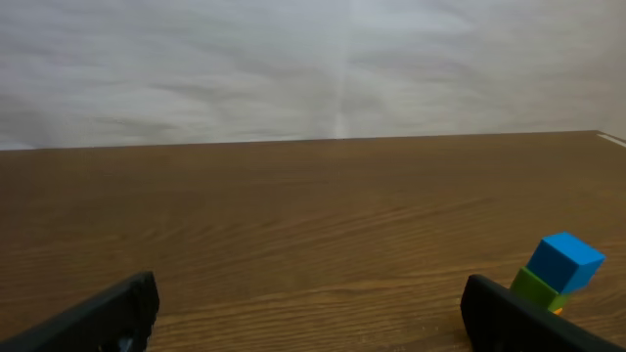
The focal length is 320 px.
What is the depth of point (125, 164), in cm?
51.7
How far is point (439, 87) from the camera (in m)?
0.681
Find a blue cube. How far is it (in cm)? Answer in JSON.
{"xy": [565, 262], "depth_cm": 20.9}
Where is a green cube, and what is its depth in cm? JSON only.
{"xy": [529, 287], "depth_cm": 23.3}
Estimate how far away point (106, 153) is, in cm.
54.7
